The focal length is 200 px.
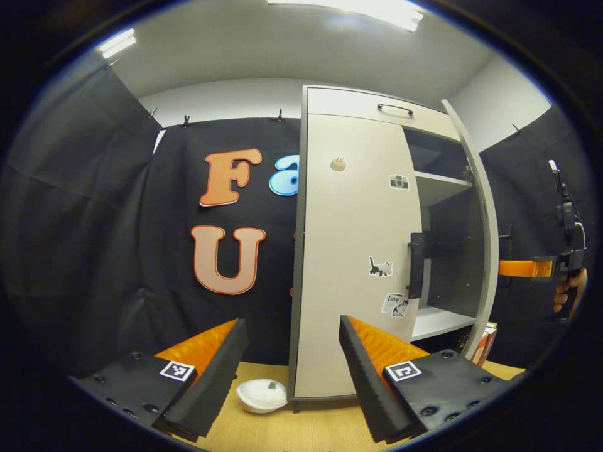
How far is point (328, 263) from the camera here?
0.365 meters

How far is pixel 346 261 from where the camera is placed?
0.365 m

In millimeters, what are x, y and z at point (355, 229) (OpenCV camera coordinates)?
(105, 7, 376)

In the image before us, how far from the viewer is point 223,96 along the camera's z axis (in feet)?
4.709

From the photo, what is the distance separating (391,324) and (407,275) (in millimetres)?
121

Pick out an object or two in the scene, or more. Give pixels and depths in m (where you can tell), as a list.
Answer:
- shoe cabinet [352, 107]: 0.445 m
- desk [293, 427]

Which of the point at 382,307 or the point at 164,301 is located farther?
the point at 164,301

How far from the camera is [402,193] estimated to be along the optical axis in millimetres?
391

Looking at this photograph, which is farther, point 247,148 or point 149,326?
point 247,148

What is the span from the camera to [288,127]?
0.912 metres

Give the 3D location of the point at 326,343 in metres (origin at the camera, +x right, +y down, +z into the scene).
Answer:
(0.054, 0.267, 0.337)

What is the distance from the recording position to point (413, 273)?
0.326m

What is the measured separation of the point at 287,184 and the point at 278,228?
215 millimetres

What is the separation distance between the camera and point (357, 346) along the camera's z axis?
96 mm

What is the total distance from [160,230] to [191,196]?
0.727 ft

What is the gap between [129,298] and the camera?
50.9cm

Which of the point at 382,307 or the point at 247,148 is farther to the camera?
the point at 247,148

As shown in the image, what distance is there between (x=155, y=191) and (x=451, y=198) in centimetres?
118.9
